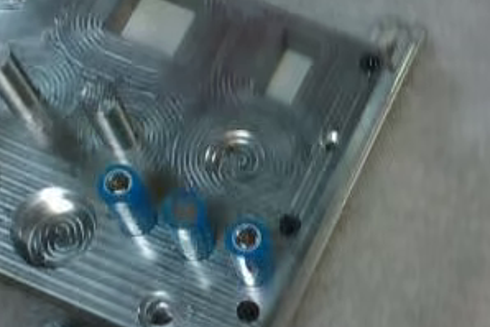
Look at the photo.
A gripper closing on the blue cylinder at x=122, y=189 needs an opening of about 2.0 centimetres.
